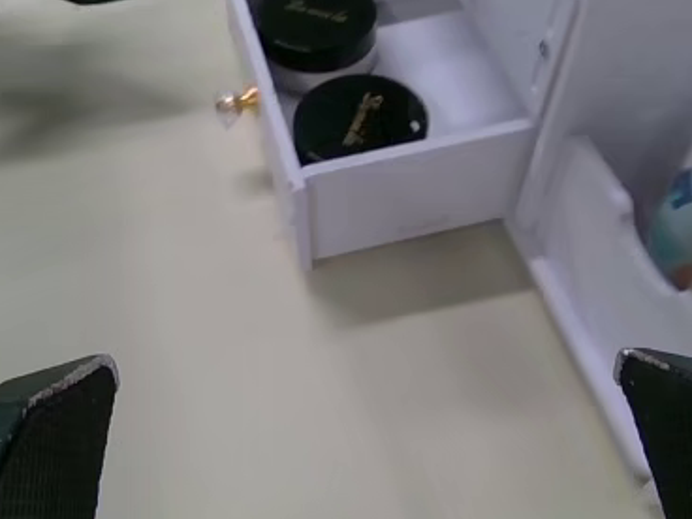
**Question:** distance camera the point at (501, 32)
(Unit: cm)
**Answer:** 27.4 cm.

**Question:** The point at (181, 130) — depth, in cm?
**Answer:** 35.2 cm.

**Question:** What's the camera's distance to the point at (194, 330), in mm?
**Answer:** 286 mm.

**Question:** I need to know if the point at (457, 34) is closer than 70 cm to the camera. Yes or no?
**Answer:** Yes.

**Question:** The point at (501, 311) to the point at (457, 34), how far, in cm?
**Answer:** 14.5 cm.

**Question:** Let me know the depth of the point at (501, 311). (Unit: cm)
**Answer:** 29.4 cm.

